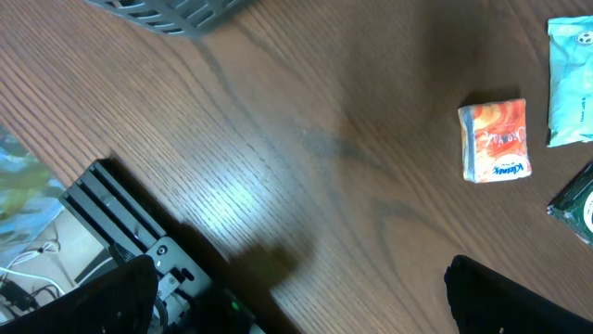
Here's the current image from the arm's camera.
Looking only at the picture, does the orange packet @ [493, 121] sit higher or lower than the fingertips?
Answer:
Higher
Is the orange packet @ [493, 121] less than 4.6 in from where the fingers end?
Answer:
No
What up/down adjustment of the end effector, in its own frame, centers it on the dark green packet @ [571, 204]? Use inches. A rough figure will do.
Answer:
down by 3
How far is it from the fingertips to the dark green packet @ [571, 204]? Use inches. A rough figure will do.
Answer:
13
